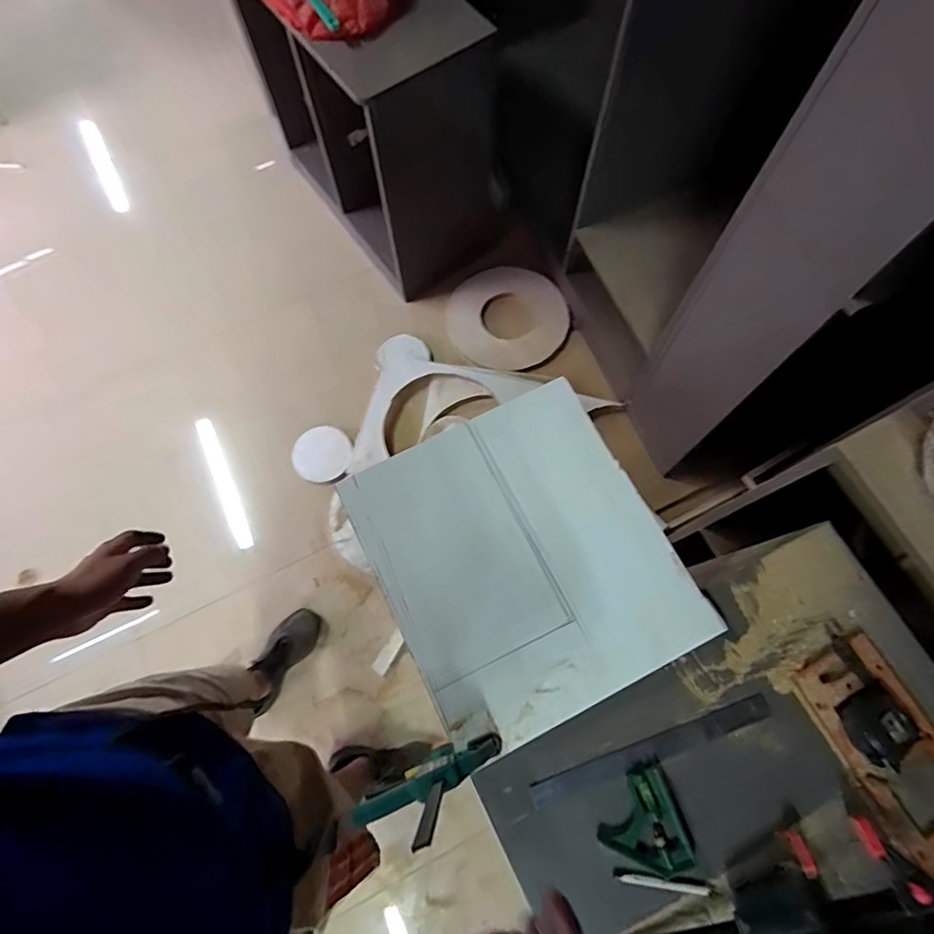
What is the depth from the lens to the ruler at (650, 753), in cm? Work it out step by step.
Opposite edges: (531, 798), (767, 704)
Real size across the line of sight ≈ 30.7 cm
Size in the image = √((767 - 531)² + (798 - 704)²) = 254 px
Focal length ≈ 550 px
Depth = focal length × real size / size in the image = 550 × 30.7 / 254 = 66.5 cm
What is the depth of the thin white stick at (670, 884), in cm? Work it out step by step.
Opposite edges: (615, 876), (713, 892)
Real size across the line of sight ≈ 11.2 cm
Size in the image = √((713 - 615)² + (892 - 876)²) = 99 px
Depth = focal length × real size / size in the image = 550 × 11.2 / 99 = 62.2 cm
